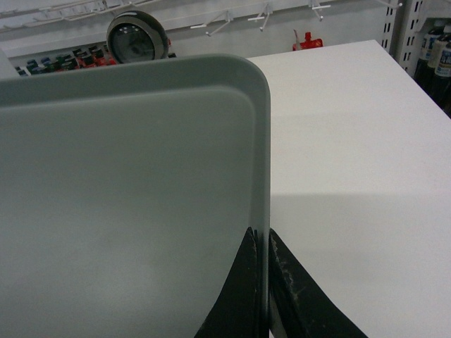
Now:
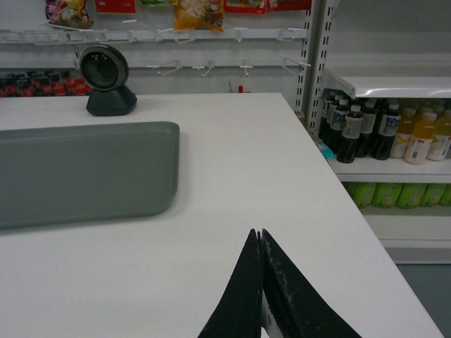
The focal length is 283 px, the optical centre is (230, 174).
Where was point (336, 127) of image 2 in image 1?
[445, 72]
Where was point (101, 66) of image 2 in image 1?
[134, 41]
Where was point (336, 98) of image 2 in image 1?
[446, 30]
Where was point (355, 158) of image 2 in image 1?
out of view
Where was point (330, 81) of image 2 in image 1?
[436, 6]
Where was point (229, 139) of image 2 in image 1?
[314, 131]
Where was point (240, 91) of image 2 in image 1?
[309, 40]
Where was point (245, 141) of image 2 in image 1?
[340, 132]
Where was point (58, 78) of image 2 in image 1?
[102, 54]
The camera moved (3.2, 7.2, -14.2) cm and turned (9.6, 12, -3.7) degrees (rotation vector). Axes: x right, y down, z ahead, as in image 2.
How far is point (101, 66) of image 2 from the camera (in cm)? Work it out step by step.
In image 1: (134, 41)
Lens distortion: small
With the camera's turn undone = (134, 41) rotated by (-9.6, -12, 3.7) degrees = (79, 78)
Parallax in x = 79 - 101 = -22 px
Pixels from centre = 79 - 230 = -151 px
Depth = (focal length * move right - pixels from centre * move ahead) / parallax = (283 * 3.2 - (-151) * (-14.2)) / (-22) = (905.6 - 2144.2) / (-22) = -1238.6 / (-22) = 56.3 cm
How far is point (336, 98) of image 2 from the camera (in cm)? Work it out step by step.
In image 1: (446, 30)
Lens distortion: small
With the camera's turn undone = (446, 30) rotated by (-9.6, -12, 3.7) degrees = (361, 108)
Parallax in x = 361 - 336 = 25 px
Pixels from centre = 361 - 230 = 131 px
Depth = (focal length * move right - pixels from centre * move ahead) / parallax = (283 * 3.2 - 131 * (-14.2)) / 25 = (905.6 - (-1860.2)) / 25 = 2765.8 / 25 = 110.6 cm
